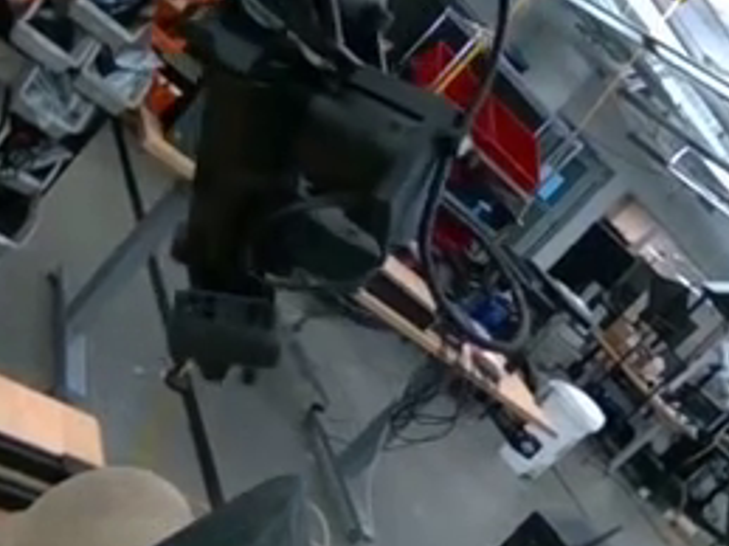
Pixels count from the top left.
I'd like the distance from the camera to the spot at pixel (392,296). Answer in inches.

114.0 in

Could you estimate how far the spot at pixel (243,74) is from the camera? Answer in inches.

17.9 in

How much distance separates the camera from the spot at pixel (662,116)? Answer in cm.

547.1 cm

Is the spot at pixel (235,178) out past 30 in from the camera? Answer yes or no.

no

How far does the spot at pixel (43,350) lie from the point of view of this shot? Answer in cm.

270.6 cm

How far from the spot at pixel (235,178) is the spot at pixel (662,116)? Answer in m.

5.404 m

